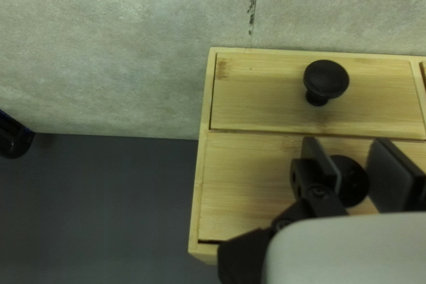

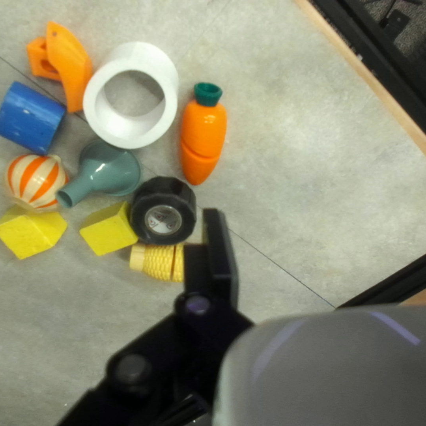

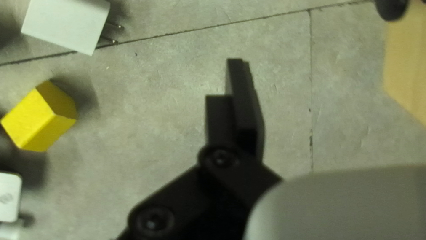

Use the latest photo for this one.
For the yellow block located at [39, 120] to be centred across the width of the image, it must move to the right.
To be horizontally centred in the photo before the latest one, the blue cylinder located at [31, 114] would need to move right.
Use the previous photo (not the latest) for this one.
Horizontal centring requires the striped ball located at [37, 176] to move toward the right.
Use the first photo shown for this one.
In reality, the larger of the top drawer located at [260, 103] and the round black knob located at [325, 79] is the top drawer.
